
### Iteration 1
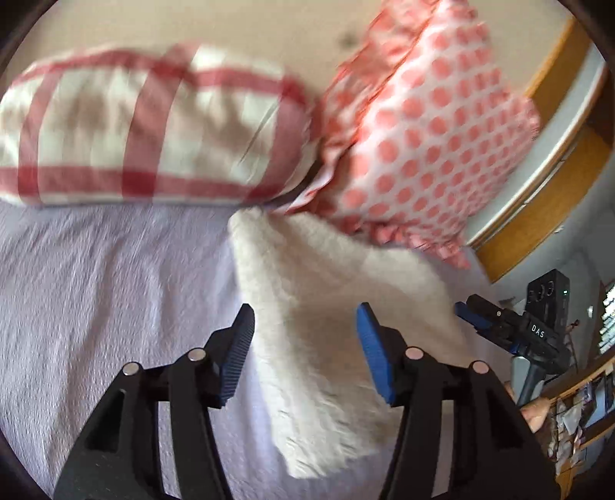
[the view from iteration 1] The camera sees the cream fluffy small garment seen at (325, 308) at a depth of 17.6 centimeters.

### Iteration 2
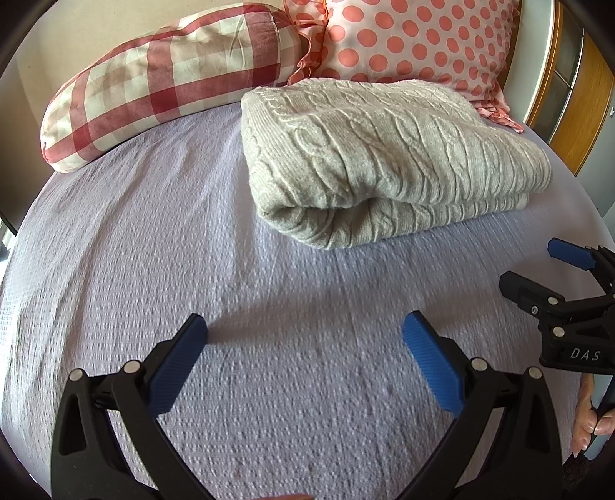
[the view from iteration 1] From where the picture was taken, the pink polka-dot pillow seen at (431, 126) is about 22.4 centimeters away.
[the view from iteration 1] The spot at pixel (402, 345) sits 8.2 centimeters from the camera.
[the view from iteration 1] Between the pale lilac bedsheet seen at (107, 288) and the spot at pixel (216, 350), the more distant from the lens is the pale lilac bedsheet seen at (107, 288).
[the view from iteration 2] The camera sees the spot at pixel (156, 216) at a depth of 16.8 centimeters.
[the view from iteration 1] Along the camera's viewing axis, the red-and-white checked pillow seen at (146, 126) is 13.5 centimeters out.
